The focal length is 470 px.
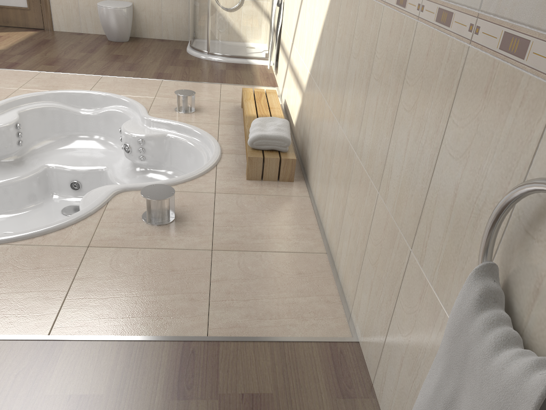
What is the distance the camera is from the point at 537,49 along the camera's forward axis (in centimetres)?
74

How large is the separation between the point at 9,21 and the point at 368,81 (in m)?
5.22

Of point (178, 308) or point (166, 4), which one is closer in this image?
point (178, 308)

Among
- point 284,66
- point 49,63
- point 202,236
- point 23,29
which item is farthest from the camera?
point 23,29

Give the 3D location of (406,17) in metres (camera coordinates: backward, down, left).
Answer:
(-1.29, -0.51, -0.36)

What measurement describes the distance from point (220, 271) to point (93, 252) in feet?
1.70

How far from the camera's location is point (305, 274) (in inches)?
74.5

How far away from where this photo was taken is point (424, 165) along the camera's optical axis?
3.73 ft

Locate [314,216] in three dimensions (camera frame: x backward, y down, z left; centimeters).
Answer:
(-230, 6, -20)

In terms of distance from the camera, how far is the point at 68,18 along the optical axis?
210 inches

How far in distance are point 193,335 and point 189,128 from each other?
1849mm

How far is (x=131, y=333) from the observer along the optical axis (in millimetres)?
1537

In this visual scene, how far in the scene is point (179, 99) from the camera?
338 centimetres

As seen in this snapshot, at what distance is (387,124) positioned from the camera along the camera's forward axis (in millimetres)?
1406

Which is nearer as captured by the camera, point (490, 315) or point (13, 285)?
point (490, 315)

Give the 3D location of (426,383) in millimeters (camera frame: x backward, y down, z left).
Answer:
(-921, 346, -299)

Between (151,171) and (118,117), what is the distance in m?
0.57

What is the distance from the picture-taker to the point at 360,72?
1.70 meters

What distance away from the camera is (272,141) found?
2.55 meters

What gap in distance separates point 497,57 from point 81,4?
546cm

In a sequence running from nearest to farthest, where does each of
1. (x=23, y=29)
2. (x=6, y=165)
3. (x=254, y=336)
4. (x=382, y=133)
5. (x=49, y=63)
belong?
(x=382, y=133), (x=254, y=336), (x=6, y=165), (x=49, y=63), (x=23, y=29)

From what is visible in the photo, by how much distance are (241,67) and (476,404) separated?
4344 mm

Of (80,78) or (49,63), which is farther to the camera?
(49,63)
